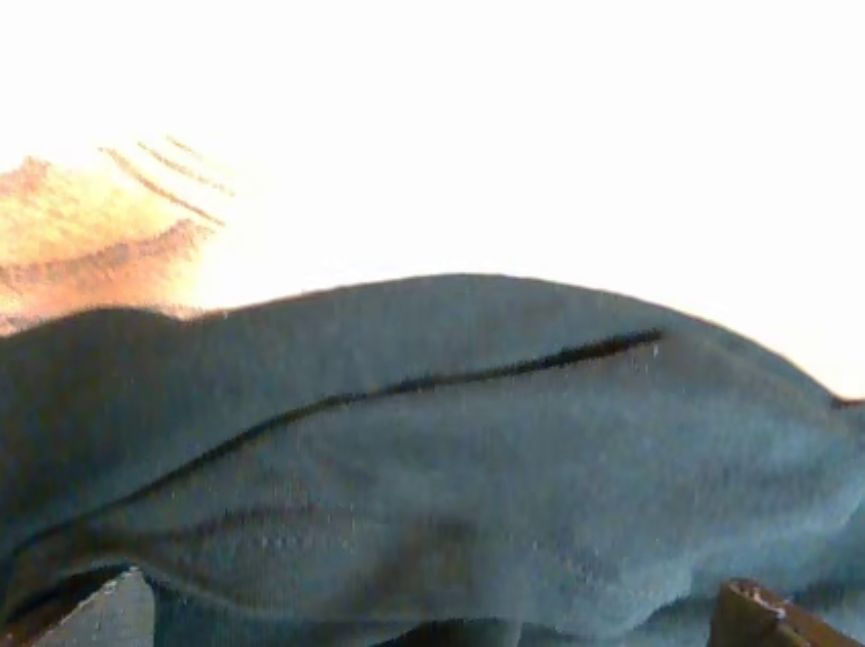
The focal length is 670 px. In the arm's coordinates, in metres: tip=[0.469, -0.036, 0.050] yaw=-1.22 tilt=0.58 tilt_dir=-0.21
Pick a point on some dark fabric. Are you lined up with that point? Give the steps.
Dark fabric: at (439, 480)
Going straight down, the gripper lands at: (369, 548)
Error right in the picture ≈ 0.014 m
Error up in the picture ≈ 0.012 m
Picture right, in the arm's axes = (cos(yaw), sin(yaw)) = (cos(-1.22), sin(-1.22)) = (0.344, -0.939)
Picture up, in the arm's axes = (-sin(yaw), cos(yaw)) = (0.939, 0.344)
Move = error right × picture right + error up × picture up = 0.014 × (0.344, -0.939) + 0.012 × (0.939, 0.344) = (0.016, -0.009) m
New position = tip + move = (0.469, -0.036) + (0.016, -0.009) = (0.485, -0.045) m
Distance to move = √(0.016² + (-0.009)²) = 0.018 m
Lined up (within 0.02 m)? 0.018 < 0.02, so yes
